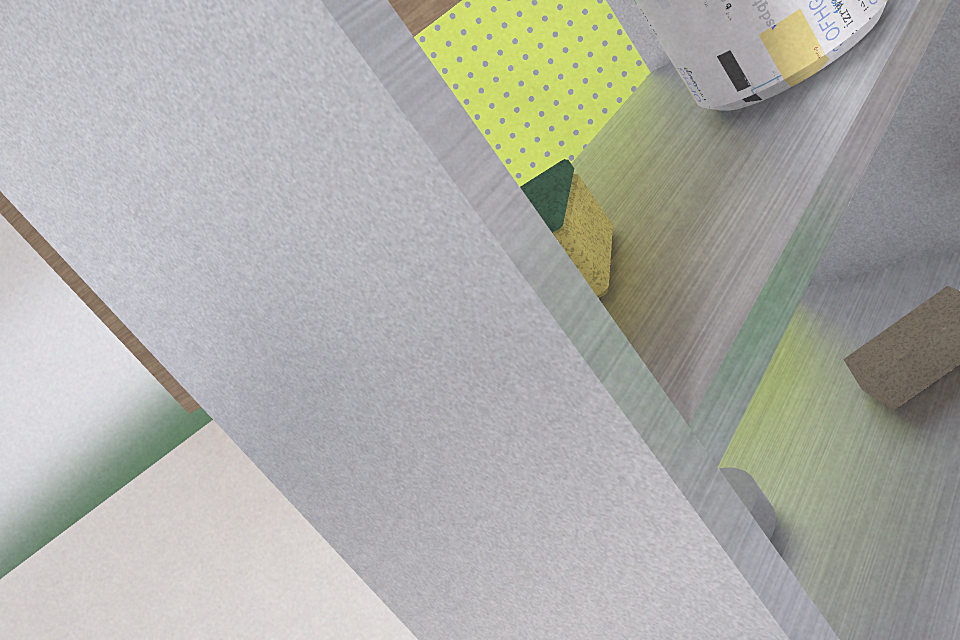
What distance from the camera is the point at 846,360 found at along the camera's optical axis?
452 mm

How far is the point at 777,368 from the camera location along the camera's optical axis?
52.6 cm

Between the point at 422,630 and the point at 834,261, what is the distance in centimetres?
36.1

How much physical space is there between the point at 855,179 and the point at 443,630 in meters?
0.222

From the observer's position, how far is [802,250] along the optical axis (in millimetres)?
252

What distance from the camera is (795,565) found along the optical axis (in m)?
0.394

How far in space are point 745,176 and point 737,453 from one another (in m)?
0.222

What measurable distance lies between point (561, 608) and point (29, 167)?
0.213 meters

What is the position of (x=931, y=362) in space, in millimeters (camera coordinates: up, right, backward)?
(-21, 221, -429)

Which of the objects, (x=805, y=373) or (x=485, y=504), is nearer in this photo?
(x=485, y=504)

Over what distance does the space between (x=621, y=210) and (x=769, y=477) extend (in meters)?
0.181

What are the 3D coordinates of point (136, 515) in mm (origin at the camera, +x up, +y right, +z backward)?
(-896, -1574, -4013)

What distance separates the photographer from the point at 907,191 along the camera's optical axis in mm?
501

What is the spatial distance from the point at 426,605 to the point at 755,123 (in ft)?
0.743

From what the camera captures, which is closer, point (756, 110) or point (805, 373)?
point (756, 110)

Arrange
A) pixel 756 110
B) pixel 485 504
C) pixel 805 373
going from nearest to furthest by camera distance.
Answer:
pixel 485 504 → pixel 756 110 → pixel 805 373

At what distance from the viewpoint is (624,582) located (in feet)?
0.785

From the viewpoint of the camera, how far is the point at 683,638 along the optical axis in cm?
24.2

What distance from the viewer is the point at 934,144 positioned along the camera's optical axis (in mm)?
476

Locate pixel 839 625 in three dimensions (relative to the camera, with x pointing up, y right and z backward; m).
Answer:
(-0.124, 0.145, -0.354)

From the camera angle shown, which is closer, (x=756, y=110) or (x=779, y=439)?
(x=756, y=110)

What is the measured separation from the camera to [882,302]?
0.514 meters

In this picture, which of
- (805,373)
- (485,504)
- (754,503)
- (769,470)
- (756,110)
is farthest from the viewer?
(805,373)
